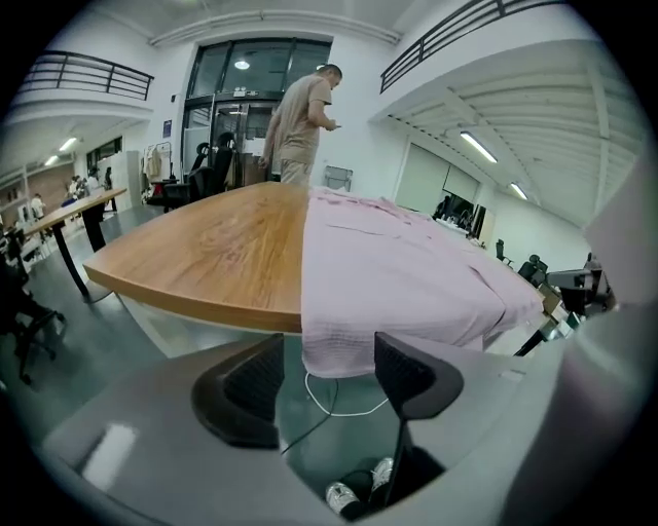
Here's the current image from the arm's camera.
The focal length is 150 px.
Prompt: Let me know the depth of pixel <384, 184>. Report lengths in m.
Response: about 3.693 metres

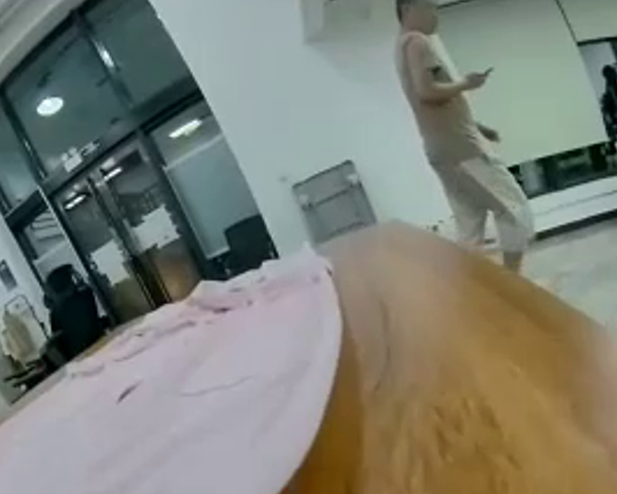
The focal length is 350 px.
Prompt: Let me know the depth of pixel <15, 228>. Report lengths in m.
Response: about 4.305 metres

